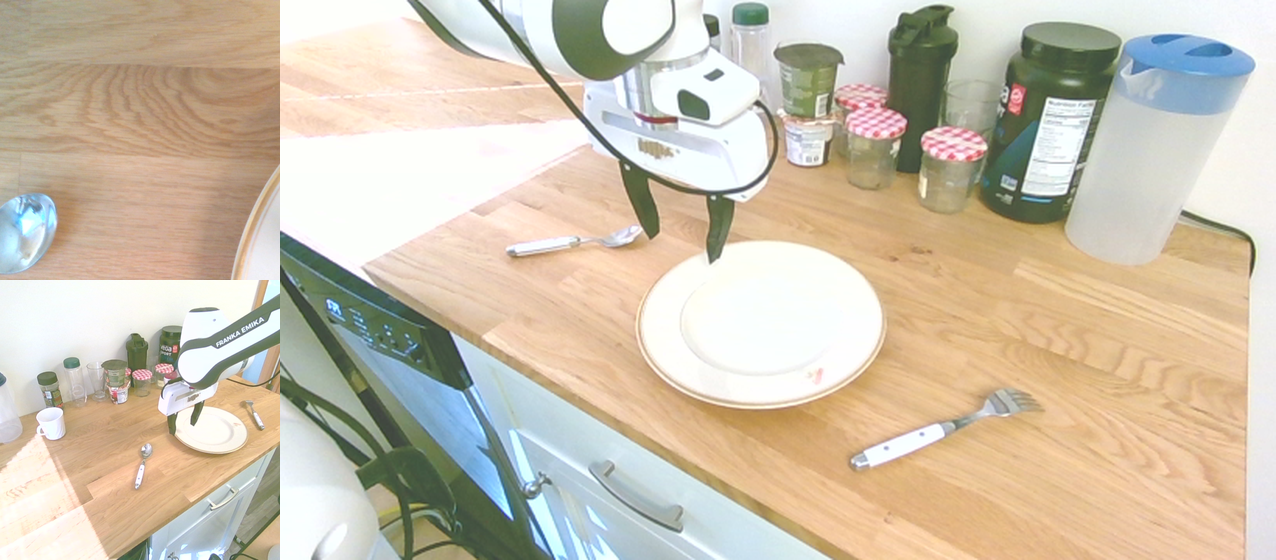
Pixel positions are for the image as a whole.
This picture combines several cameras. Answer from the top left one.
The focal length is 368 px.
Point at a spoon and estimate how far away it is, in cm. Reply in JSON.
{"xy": [23, 231], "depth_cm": 18.3}
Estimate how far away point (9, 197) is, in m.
0.197
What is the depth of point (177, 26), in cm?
20.3
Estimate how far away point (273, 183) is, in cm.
17.4
